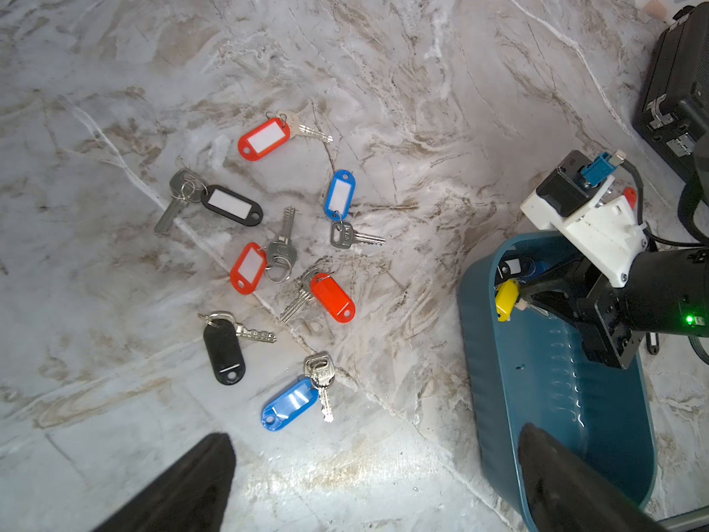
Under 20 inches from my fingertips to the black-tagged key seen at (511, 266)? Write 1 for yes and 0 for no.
1
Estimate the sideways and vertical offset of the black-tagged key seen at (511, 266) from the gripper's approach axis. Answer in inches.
Right by 5.6 inches and down by 1.8 inches.
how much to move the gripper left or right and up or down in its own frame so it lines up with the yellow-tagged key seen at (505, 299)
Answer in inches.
Right by 5.2 inches and down by 2.7 inches.
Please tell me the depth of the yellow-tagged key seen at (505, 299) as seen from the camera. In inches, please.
12.0 inches.
